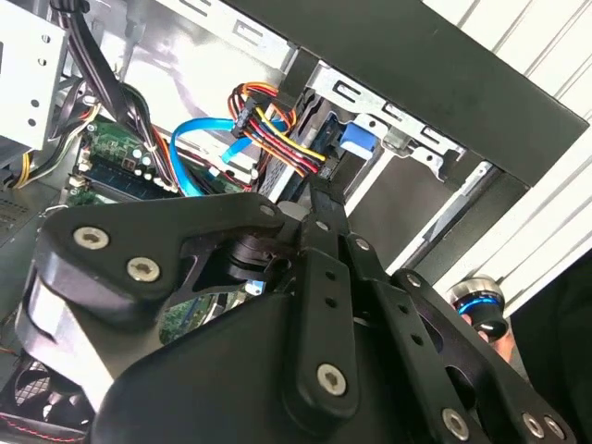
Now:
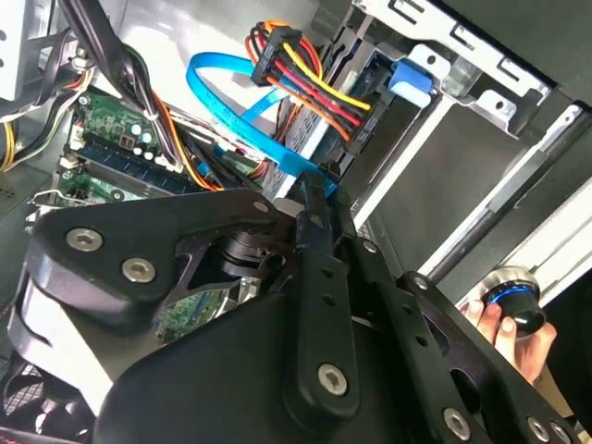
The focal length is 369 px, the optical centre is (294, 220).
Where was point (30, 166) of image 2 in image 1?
[42, 183]
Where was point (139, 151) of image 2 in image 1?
[139, 172]
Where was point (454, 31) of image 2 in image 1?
[385, 108]
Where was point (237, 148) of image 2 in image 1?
[226, 171]
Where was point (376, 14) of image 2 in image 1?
[324, 94]
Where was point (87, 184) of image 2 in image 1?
[92, 199]
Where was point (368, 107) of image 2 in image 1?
[323, 159]
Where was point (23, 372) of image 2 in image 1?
[31, 367]
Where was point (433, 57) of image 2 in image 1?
[373, 122]
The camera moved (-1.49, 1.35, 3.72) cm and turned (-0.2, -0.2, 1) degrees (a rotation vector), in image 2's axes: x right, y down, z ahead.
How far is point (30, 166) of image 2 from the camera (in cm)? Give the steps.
Match in image 1: (42, 183)
Lens distortion: small
Corrected for the turn = (42, 183) rotated by (0.2, 0.2, -1) degrees = (43, 186)
Disparity in y = 186 - 166 = 20 px
Pixels from centre = 186 - 220 = -34 px
Depth = (focal length · move down - pixels from centre · move ahead) / disparity = (369 · 1.35 - (-34) · 3.72) / 20 = (498.15 - (-126.48)) / 20 = 624.63 / 20 = 31.2 cm
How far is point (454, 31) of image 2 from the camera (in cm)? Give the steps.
Match in image 1: (385, 108)
Lens distortion: small
Corrected for the turn = (385, 108) rotated by (0.2, 0.2, -1) degrees = (384, 105)
Disparity in y = 105 - 31 = 74 px
Pixels from centre = 105 - 220 = -115 px
Depth = (focal length · move down - pixels from centre · move ahead) / disparity = (369 · 1.35 - (-115) · 3.72) / 74 = (498.15 - (-427.8)) / 74 = 925.95 / 74 = 12.5 cm
